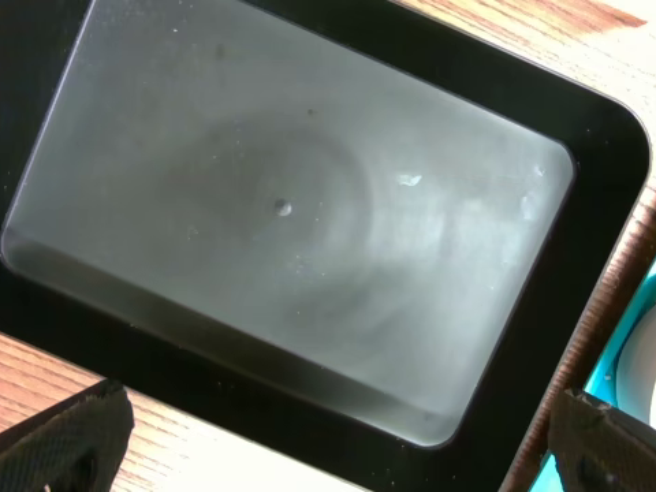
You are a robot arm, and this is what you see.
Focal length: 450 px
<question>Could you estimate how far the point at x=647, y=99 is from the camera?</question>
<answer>It's roughly 21.1cm from the lens.</answer>
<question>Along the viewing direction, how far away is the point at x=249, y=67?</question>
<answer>It's about 22.0cm away.</answer>
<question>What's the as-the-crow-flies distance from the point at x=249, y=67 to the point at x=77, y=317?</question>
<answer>The distance is about 14.9cm.</answer>
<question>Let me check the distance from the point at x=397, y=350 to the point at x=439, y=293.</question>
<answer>Just about 3.6cm.</answer>
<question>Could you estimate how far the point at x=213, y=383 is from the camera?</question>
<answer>It's roughly 21.3cm from the lens.</answer>
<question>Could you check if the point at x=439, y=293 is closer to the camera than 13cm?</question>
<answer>no</answer>
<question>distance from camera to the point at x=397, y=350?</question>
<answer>Close to 22.3cm.</answer>
